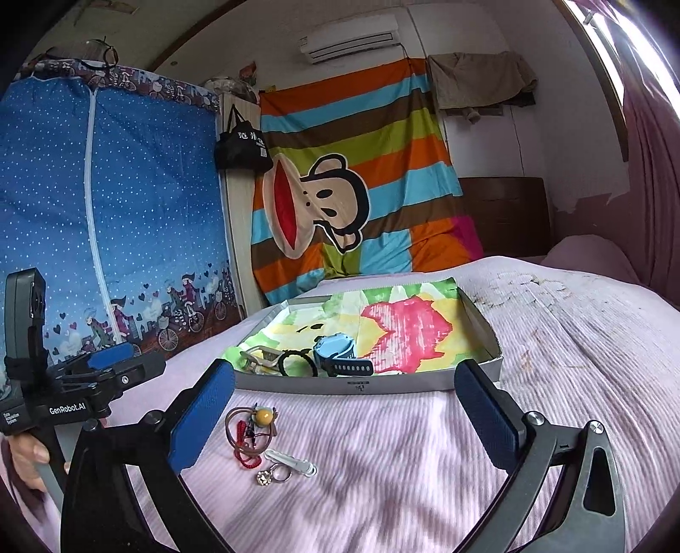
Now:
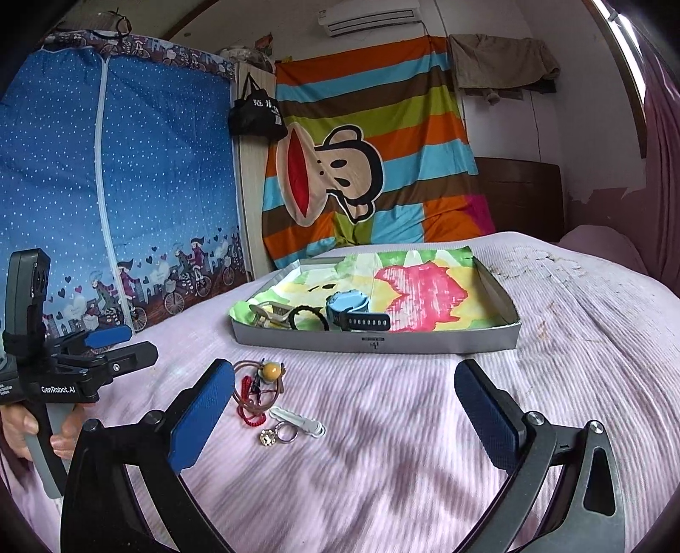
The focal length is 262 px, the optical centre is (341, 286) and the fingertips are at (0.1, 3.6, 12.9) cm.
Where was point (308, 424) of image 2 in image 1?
[300, 465]
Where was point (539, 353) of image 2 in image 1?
[522, 384]
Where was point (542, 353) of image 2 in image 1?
[525, 385]
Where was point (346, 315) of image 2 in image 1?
[331, 361]
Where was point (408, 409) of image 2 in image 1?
[392, 449]
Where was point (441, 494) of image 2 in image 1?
[424, 525]
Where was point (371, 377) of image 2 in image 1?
[357, 420]
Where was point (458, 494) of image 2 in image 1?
[440, 525]
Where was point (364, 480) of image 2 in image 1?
[353, 514]
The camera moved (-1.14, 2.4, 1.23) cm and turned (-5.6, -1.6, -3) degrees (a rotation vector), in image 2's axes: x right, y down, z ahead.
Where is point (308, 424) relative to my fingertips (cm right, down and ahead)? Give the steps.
In image 1: (300, 465)
Lens distortion: too large to triangulate
Estimated depth ≈ 20.0 cm
Right of the camera ≈ -2.8 cm
Down from the camera ≈ 11.7 cm
Offset = (right, down, depth) - fingertips = (-2.8, 11.7, 20.0) - (0.1, 3.6, 12.9) = (-2.9, 8.1, 7.1) cm
Between the fingers? no
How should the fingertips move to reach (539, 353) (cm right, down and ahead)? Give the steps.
In image 1: (522, 384)
Lens distortion: too large to triangulate
Estimated depth ≈ 20.5 cm
Right of the camera ≈ 20.3 cm
Down from the camera ≈ 6.8 cm
Offset = (right, down, depth) - fingertips = (20.3, 6.8, 20.5) - (0.1, 3.6, 12.9) = (20.2, 3.2, 7.6) cm
Between the fingers? no
